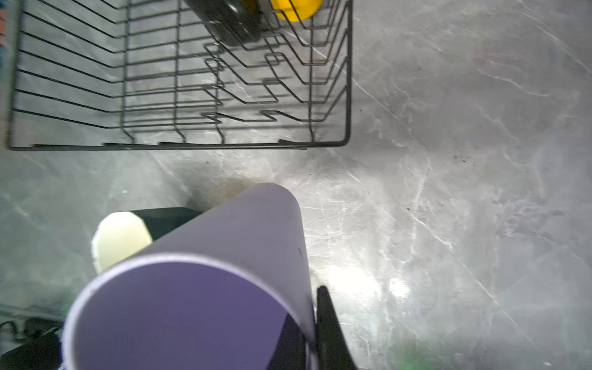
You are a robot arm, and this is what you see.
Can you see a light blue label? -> no
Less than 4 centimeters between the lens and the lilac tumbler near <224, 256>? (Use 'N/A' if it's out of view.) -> no
